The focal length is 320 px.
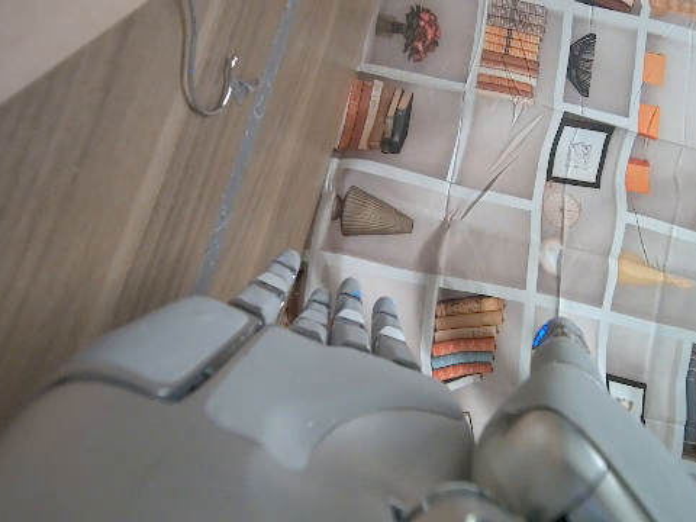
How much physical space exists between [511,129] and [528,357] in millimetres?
352

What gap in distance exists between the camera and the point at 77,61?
134mm

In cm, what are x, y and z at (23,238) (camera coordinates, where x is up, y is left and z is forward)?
(0.7, 11.5, 13.2)

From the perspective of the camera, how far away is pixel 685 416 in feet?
1.525

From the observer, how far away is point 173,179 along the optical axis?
0.650ft

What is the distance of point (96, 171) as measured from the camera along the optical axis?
152 millimetres

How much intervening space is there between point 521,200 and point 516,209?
0.017 m

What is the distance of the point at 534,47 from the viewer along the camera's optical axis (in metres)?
0.547

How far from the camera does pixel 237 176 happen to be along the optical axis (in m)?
0.266

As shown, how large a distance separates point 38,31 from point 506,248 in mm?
526

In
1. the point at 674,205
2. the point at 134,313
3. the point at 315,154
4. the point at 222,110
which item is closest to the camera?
the point at 134,313

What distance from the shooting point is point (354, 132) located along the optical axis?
54.7cm

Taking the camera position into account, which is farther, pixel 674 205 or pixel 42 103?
pixel 674 205

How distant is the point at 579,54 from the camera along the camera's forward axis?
0.539m

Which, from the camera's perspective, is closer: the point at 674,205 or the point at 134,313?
the point at 134,313

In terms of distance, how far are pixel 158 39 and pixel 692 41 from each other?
848 millimetres

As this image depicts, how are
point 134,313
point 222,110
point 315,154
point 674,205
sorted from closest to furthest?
point 134,313 → point 222,110 → point 315,154 → point 674,205

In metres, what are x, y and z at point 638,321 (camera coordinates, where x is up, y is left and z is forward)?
(-0.093, -0.487, 0.479)

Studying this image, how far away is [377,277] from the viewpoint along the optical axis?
1.688ft

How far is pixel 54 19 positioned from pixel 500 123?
56.6cm

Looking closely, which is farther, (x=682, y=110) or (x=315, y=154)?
(x=682, y=110)

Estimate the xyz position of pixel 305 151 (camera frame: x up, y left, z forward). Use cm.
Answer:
(12.2, 4.9, 40.4)

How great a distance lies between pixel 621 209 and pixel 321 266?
51.3cm
